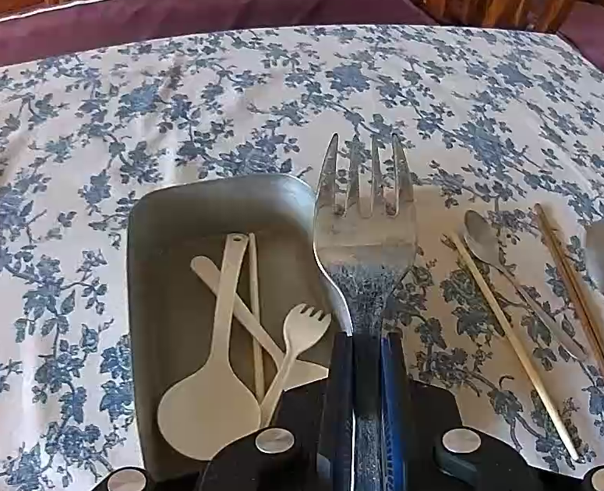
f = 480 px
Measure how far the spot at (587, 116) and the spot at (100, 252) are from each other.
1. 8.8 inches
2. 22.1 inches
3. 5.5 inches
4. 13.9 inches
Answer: 2. 22.1 inches
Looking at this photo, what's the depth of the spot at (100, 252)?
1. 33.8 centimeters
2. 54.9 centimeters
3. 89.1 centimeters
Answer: 1. 33.8 centimeters
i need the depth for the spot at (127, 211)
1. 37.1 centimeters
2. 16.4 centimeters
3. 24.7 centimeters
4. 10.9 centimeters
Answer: 1. 37.1 centimeters
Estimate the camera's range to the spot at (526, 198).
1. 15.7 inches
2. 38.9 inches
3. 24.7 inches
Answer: 1. 15.7 inches
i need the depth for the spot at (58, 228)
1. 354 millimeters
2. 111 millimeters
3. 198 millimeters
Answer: 1. 354 millimeters
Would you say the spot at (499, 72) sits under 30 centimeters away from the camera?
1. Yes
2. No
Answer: 2. No
